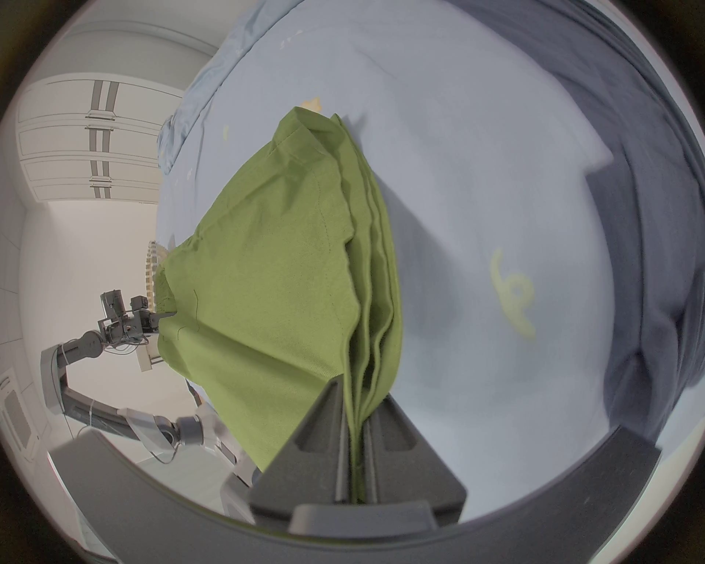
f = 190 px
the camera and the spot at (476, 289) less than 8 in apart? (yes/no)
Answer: Yes.
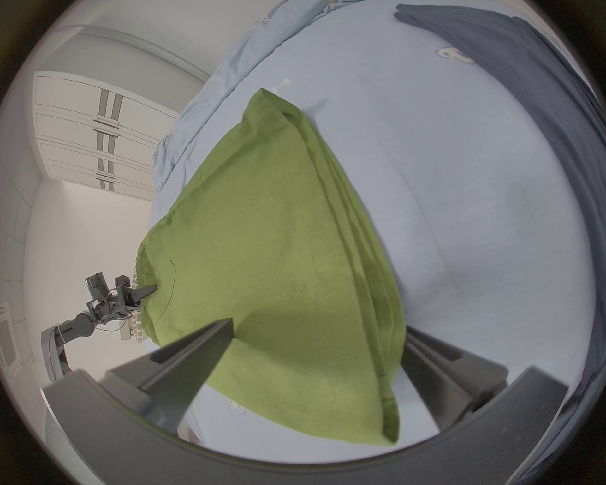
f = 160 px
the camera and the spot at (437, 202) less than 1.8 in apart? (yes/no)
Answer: No.
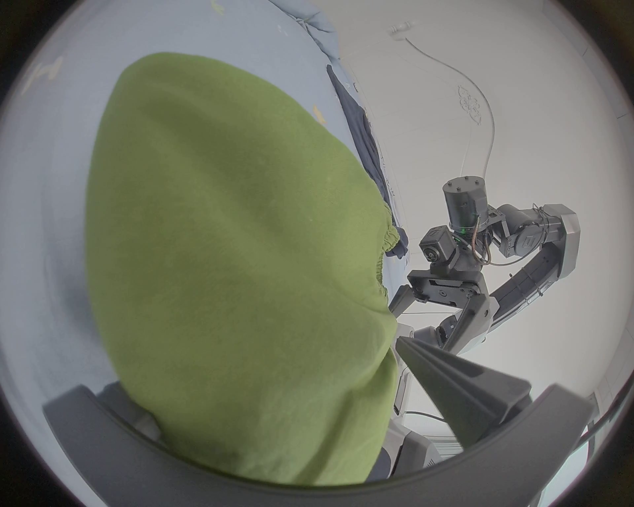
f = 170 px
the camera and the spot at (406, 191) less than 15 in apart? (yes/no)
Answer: No.
